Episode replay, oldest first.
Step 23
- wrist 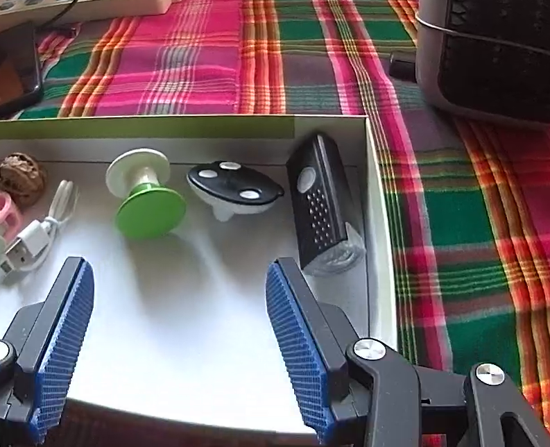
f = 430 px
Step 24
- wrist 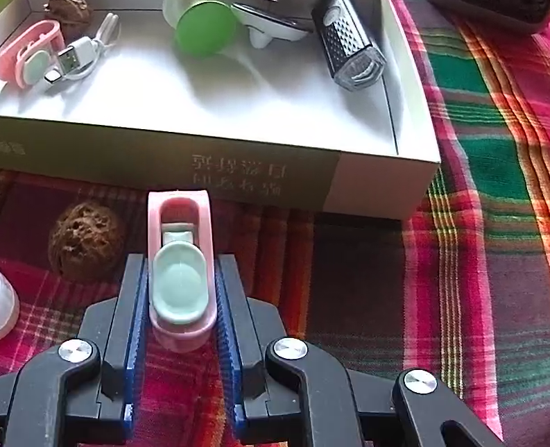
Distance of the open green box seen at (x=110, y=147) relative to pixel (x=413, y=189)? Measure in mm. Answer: ~113 mm
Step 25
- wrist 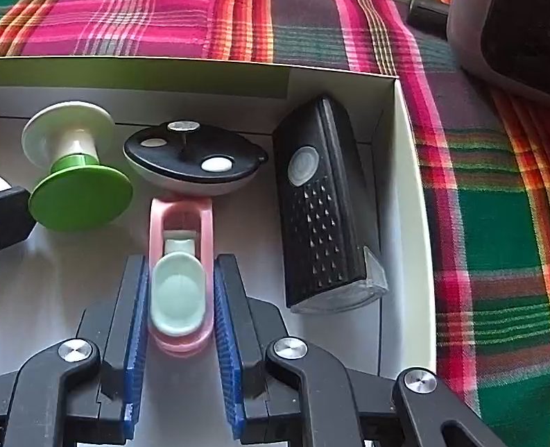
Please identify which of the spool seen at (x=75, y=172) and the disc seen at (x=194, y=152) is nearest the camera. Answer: the spool
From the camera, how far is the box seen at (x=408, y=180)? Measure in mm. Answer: ~120 mm
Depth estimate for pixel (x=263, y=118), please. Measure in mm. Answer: ~151 mm
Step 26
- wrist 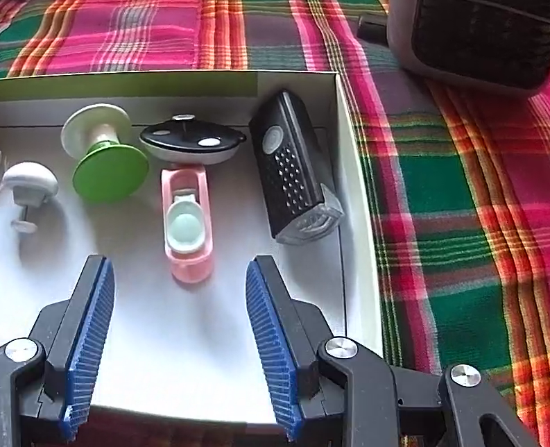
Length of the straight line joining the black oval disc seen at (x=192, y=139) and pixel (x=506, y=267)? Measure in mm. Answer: ~153 mm
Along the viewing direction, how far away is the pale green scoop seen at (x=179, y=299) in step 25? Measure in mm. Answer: ~106 mm
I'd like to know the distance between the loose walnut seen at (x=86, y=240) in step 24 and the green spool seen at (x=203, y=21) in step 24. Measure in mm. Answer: ~133 mm
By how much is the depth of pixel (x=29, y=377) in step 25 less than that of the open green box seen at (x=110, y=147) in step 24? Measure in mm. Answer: 78 mm
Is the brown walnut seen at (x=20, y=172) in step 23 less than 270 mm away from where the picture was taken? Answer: yes
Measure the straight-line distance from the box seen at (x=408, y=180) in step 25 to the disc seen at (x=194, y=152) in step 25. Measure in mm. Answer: ~67 mm
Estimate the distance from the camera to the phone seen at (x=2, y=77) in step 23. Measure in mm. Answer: ~290 mm
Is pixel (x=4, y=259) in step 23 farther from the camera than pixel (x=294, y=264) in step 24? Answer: yes
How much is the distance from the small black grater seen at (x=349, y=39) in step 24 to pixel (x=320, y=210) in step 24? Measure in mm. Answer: ~90 mm
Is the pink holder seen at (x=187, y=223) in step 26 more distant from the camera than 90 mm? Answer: yes
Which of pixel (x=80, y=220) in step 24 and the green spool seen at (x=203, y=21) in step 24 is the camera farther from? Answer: the green spool seen at (x=203, y=21) in step 24
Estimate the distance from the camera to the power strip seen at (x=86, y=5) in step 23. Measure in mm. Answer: ~348 mm
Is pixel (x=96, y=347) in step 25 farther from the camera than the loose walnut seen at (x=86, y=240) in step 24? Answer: no
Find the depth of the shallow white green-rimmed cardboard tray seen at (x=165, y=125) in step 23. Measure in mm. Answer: ~214 mm
